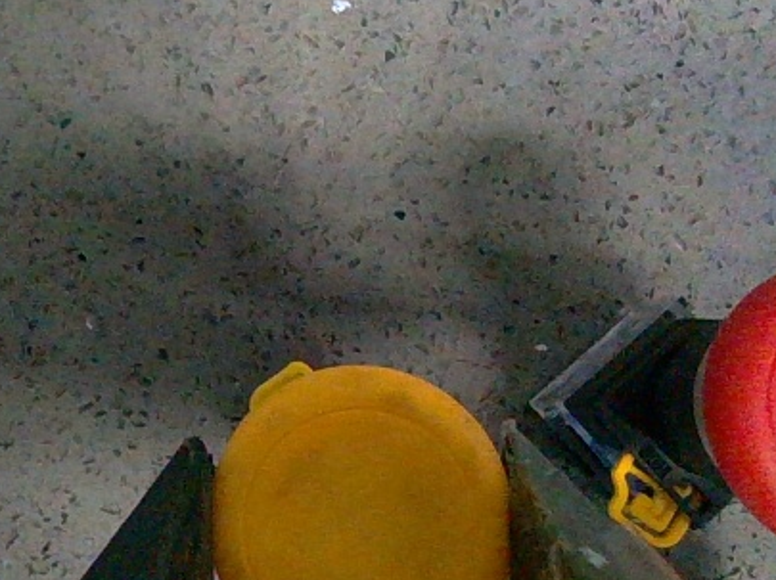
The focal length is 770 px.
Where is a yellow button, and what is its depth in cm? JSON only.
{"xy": [363, 521], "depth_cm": 9.2}
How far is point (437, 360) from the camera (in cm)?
17.3
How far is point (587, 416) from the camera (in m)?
0.141
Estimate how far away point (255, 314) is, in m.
0.176
